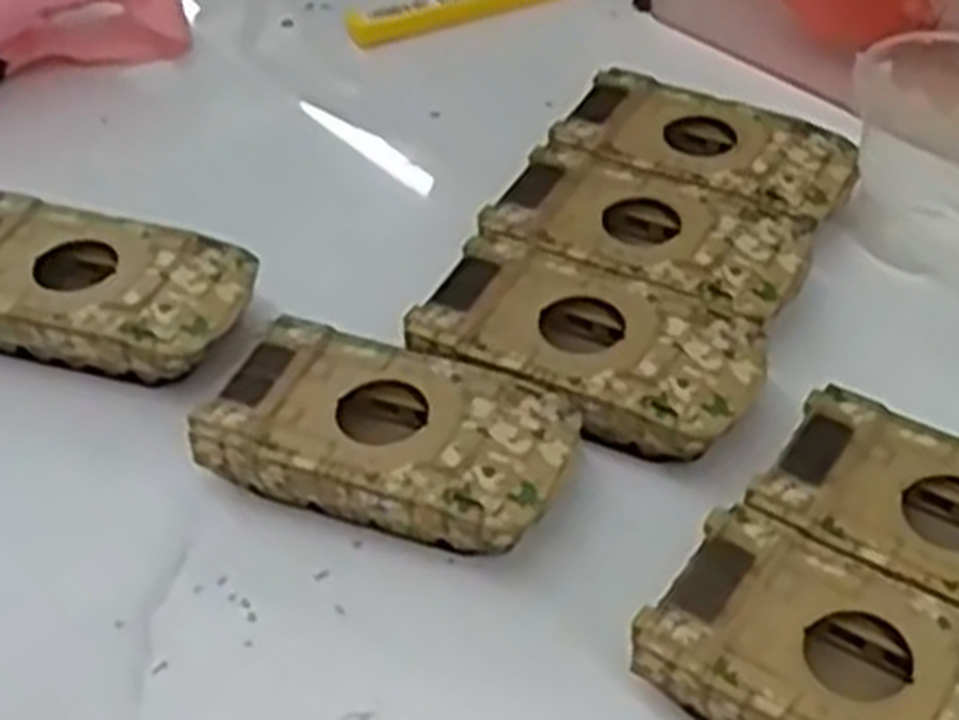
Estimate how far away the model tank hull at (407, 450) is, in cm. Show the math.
Edges: (220, 389), (560, 485)
True size ≈ 9.5 cm
Apparent size = √((560 − 220)² + (485 − 389)²) = 353 px
Focal length ≈ 1340 px
Distance from the camera = focal length × true size ÷ apparent size = 1340 × 9.5 ÷ 353 = 36.1 cm
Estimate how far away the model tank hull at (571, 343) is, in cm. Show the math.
Edges: (437, 287), (746, 411)
True size ≈ 9.6 cm
Apparent size = √((746 − 437)² + (411 − 287)²) = 333 px
Distance from the camera = focal length × true size ÷ apparent size = 1340 × 9.6 ÷ 333 = 38.6 cm
